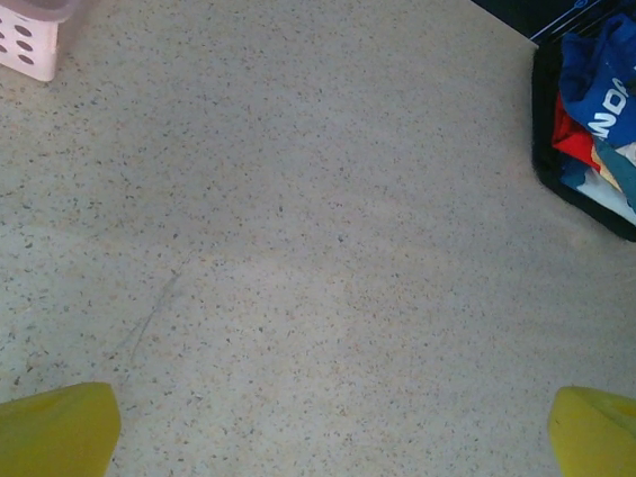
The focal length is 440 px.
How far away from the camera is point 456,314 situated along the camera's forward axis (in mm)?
461

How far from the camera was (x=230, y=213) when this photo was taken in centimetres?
35.6

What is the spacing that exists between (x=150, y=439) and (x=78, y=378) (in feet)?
0.198

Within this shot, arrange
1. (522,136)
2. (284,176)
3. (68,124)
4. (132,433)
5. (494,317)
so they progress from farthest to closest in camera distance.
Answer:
1. (522,136)
2. (494,317)
3. (284,176)
4. (68,124)
5. (132,433)

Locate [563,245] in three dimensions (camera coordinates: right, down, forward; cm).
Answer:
(34.8, 1.0, 61.0)

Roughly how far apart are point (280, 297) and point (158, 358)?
0.105 meters

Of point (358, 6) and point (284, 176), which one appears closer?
point (284, 176)

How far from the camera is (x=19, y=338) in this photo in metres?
0.262

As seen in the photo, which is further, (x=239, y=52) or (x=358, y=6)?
(x=358, y=6)

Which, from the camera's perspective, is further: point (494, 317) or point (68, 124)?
point (494, 317)

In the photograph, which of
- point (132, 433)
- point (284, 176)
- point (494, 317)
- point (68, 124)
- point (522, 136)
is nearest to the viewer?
point (132, 433)

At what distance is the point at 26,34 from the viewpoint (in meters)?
0.258

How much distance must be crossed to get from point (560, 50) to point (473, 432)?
61.2 centimetres

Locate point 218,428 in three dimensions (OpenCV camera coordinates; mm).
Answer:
(-70, 134, 306)

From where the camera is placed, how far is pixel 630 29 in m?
0.578

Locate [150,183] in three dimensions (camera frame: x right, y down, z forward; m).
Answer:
(-0.124, -0.040, 0.328)

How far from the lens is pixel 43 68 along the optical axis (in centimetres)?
28.7

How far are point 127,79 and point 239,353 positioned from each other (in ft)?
0.745

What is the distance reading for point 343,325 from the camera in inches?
15.11

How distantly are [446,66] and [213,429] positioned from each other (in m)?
0.508

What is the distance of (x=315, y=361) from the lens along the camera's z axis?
360 mm

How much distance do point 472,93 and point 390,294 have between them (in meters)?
0.330

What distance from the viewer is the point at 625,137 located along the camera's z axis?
53.4 cm
